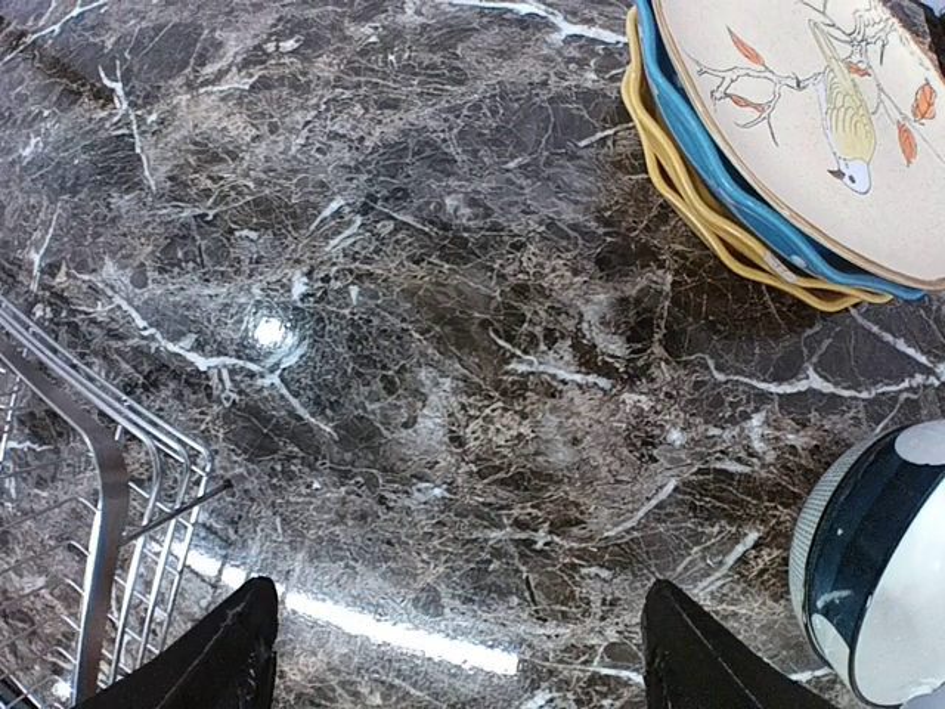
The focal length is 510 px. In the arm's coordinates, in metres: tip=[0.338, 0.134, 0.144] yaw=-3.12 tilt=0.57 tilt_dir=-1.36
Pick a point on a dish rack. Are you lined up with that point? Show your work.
Dish rack: pixel (104, 486)
Going straight down, the gripper lands at: (497, 502)
Gap right in the image ≈ -0.116 m
Gap up in the image ≈ 0.016 m
Image right, in the arm's axes = (cos(yaw), sin(yaw)) = (cos(-3.12), sin(-3.12)) = (-1.000, -0.022)
Image up, in the arm's axes = (-sin(yaw), cos(yaw)) = (0.022, -1.000)
Move = gap right × image right + gap up × image up = -0.116 × (-1.000, -0.022) + 0.016 × (0.022, -1.000) = (0.116, -0.013) m
Goal = tip + move = (0.338, 0.134) + (0.116, -0.013) = (0.454, 0.121) m
Length of the move = √(0.116² + (-0.013)²) = 0.117 m
Lined up (within 0.02 m)? 0.117 ≥ 0.02, so no
